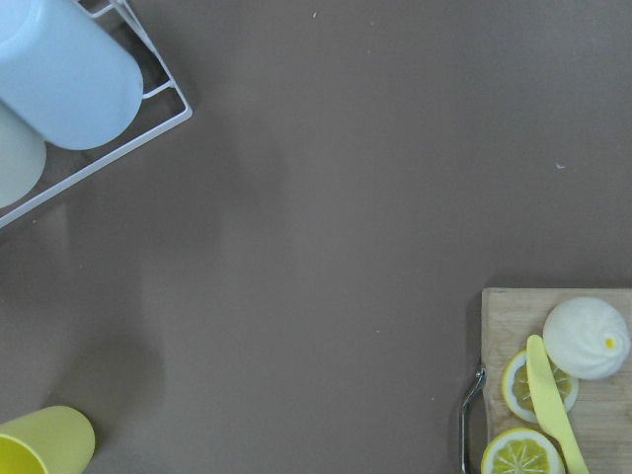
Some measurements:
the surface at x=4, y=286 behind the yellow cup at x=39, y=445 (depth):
7.8 centimeters.
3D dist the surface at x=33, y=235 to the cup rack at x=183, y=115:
15.2 centimeters.
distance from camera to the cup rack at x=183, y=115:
35.8 centimeters.
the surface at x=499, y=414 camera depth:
32.4 centimeters.
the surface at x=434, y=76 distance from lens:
36.4 centimeters.
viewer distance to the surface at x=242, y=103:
36.3 centimeters.
